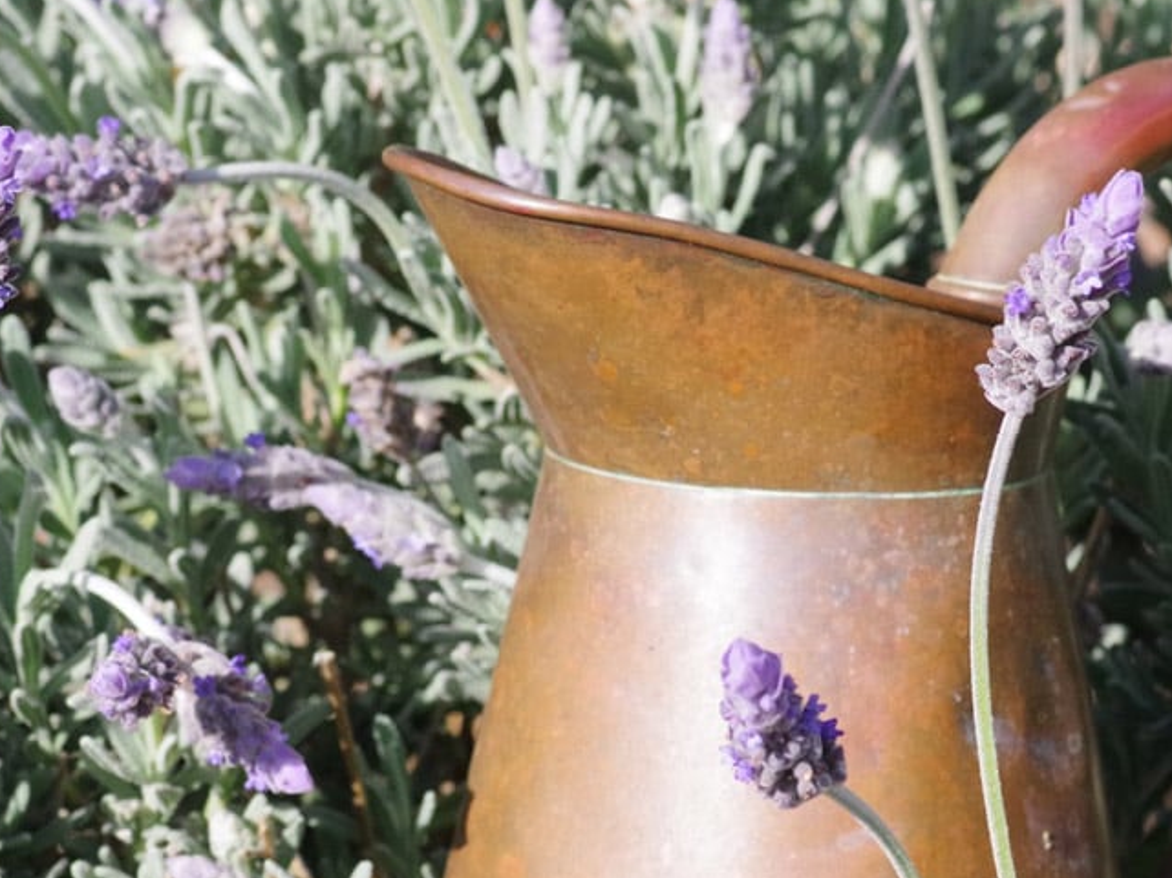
- the pouring lip end-to-end length: 130 mm
- depth order the cluster of lavender blooms at 331,498 vs the pouring lip - farther: the cluster of lavender blooms
- the cluster of lavender blooms at 331,498 actual length: 71 mm
- range to the copper jug: 754 mm
